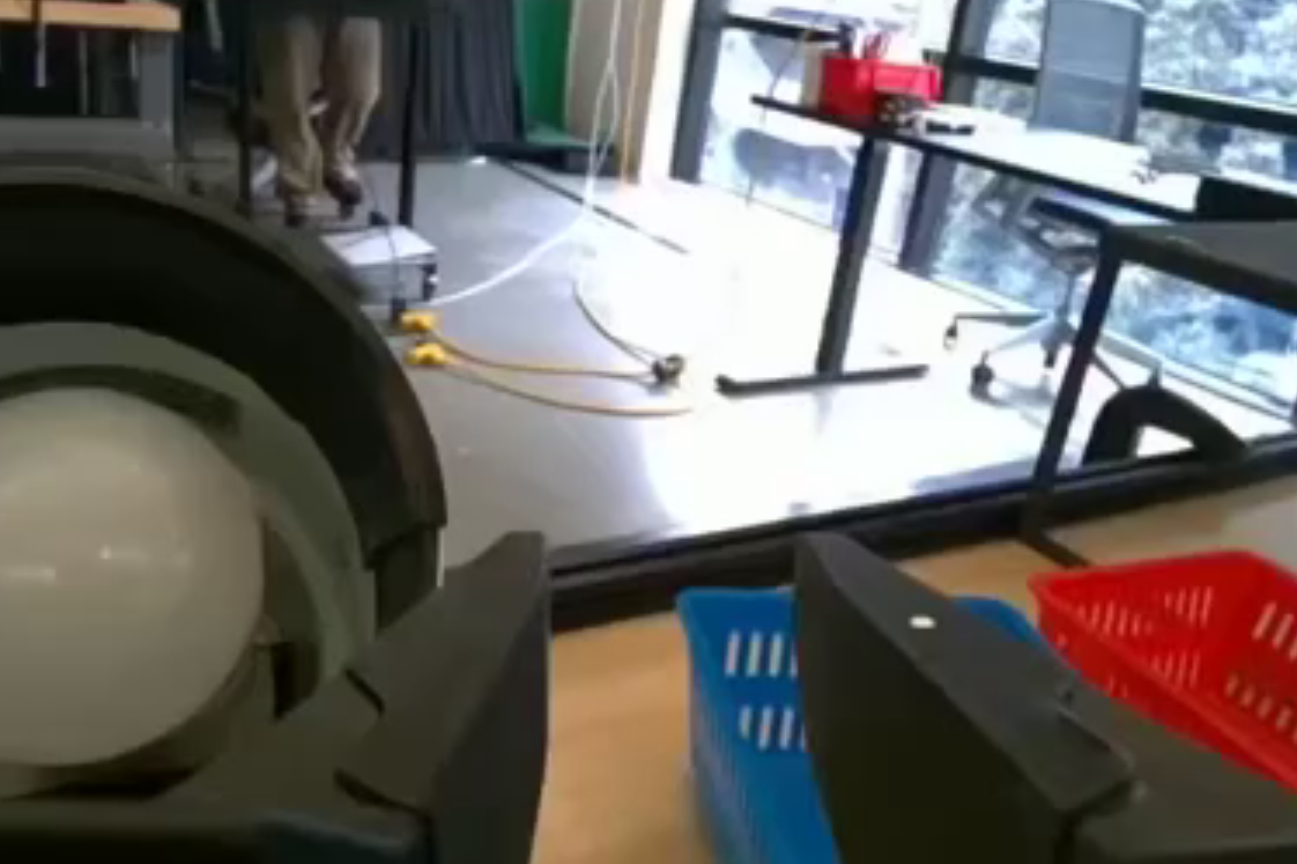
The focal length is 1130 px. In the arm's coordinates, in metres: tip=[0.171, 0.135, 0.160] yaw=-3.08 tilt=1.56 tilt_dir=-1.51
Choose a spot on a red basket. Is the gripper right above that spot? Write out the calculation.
Red basket: pixel (1205, 636)
Where the gripper would land: below the picture
Offset right in the picture ≈ 0.253 m
Offset up in the picture ≈ 0.264 m
Picture right, in the arm's axes = (cos(yaw), sin(yaw)) = (cos(-3.08), sin(-3.08)) = (-0.998, -0.062)
Picture up, in the arm's axes = (-sin(yaw), cos(yaw)) = (0.062, -0.998)
Move = offset right × picture right + offset up × picture up = 0.253 × (-0.998, -0.062) + 0.264 × (0.062, -0.998) = (-0.236, -0.279) m
Goal = tip + move = (0.171, 0.135) + (-0.236, -0.279) = (-0.065, -0.144) m
Distance to move = √((-0.236)² + (-0.279)²) = 0.365 m
Lined up (within 0.02 m)? 0.365 ≥ 0.02, so no
